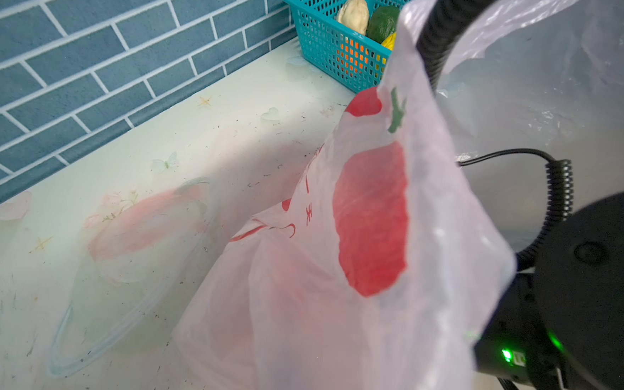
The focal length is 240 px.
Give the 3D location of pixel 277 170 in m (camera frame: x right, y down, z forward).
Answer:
(-0.055, -0.034, 0.369)

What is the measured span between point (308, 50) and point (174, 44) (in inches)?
9.61

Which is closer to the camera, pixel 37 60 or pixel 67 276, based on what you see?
pixel 67 276

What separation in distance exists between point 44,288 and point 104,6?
36.6 centimetres

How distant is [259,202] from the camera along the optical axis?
33.8 centimetres

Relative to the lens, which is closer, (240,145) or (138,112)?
(240,145)

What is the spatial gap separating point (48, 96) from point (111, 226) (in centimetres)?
20.6

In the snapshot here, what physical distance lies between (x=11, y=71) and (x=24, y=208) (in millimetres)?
178

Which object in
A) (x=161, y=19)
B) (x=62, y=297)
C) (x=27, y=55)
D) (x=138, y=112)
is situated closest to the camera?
(x=62, y=297)

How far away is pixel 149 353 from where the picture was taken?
238mm

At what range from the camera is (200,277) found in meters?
0.281

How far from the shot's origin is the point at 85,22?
322mm

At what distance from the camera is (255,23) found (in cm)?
51.9

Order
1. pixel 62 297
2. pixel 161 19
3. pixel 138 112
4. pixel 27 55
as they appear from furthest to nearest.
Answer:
pixel 138 112 → pixel 161 19 → pixel 27 55 → pixel 62 297

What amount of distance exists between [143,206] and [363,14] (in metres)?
0.501

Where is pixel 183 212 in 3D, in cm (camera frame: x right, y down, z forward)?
(-18.5, 2.5, 32.6)

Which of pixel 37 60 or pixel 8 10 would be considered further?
pixel 37 60

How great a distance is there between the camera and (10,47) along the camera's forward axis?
281 mm

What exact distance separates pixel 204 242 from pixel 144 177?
0.155m

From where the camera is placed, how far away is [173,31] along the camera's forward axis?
410mm

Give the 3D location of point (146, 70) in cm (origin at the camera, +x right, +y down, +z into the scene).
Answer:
(-29.2, -20.3, 41.0)

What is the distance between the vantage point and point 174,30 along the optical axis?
0.410 m

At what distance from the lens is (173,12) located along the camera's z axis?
396mm
